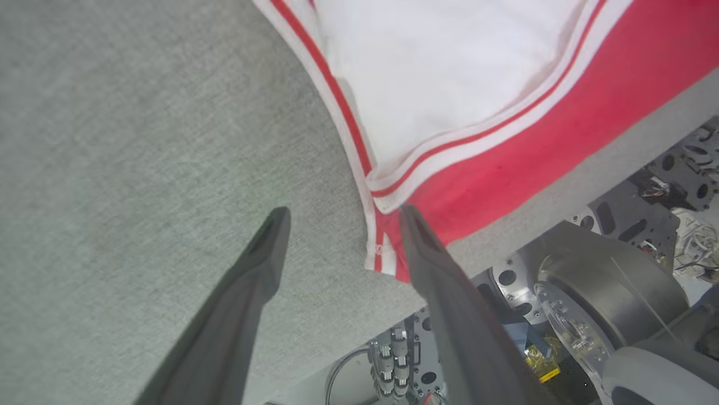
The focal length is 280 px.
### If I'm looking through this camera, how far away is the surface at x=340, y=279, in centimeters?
Somewhere near 14.4 centimeters.

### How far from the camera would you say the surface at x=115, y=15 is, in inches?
Estimated at 3.6 inches.

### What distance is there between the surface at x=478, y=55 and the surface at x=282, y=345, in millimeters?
Roughly 171 millimeters in a straight line.

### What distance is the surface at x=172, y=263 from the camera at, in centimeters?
The camera is 12.2 centimeters from the surface at x=172, y=263.

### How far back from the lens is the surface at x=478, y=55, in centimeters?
10.3 centimeters.

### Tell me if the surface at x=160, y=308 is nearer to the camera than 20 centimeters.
Yes.

